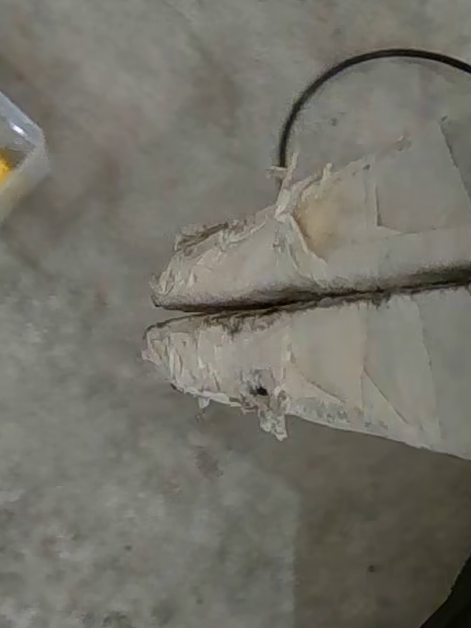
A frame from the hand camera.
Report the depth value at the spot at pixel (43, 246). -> ~58.6 cm
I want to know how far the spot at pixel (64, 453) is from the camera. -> ~58.0 cm
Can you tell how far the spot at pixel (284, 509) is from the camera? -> ~58.1 cm
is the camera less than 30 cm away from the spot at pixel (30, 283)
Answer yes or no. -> No
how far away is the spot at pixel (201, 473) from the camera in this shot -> ~58.1 cm
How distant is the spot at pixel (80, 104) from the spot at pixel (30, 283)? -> ~15.2 cm
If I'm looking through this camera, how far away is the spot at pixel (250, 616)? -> ~57.7 cm
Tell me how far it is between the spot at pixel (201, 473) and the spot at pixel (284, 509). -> ~7.6 cm
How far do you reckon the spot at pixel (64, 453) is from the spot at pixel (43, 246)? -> ~17.4 cm
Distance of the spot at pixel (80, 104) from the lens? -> ~59.0 cm
